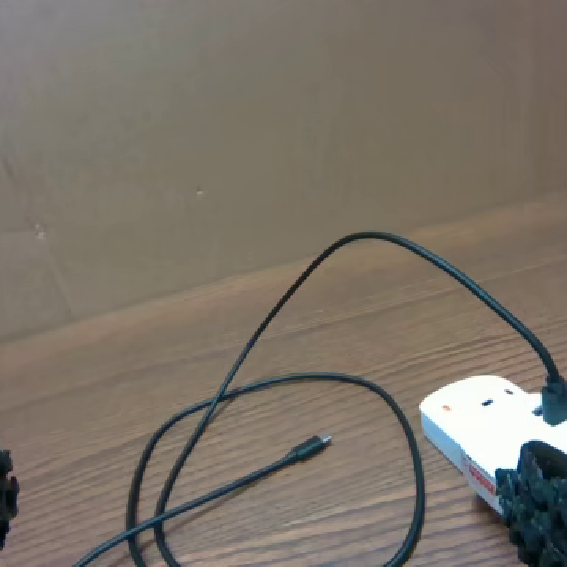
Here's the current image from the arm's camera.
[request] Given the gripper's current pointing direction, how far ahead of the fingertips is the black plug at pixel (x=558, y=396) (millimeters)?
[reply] 138 millimeters
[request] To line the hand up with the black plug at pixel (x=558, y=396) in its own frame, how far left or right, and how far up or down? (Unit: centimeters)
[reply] Right 14.6 centimeters / down 8.8 centimeters
